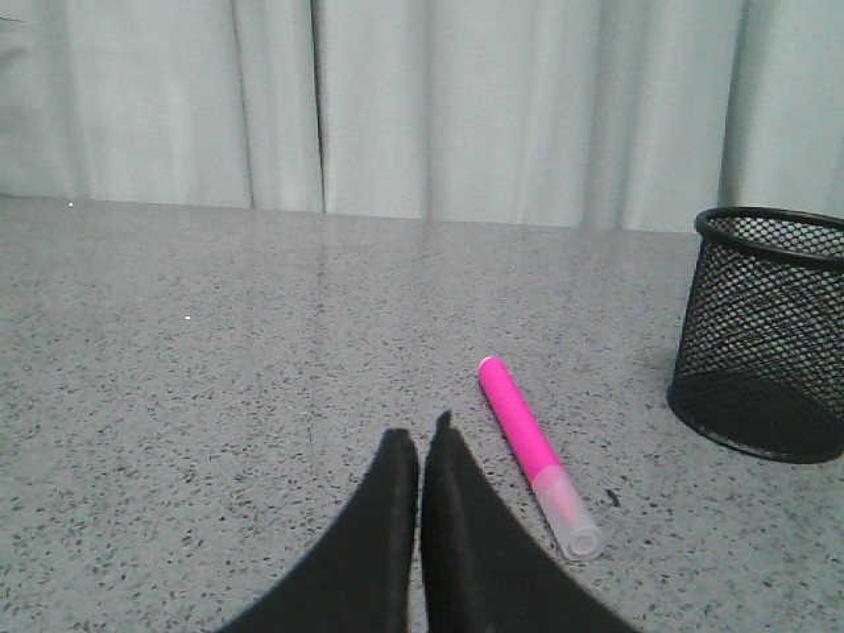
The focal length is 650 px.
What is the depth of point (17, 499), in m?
0.25
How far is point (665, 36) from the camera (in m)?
0.60
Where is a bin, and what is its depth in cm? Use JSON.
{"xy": [770, 332], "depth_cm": 28.3}
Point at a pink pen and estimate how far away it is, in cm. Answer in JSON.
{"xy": [533, 452], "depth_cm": 26.8}
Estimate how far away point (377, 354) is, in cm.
37.2
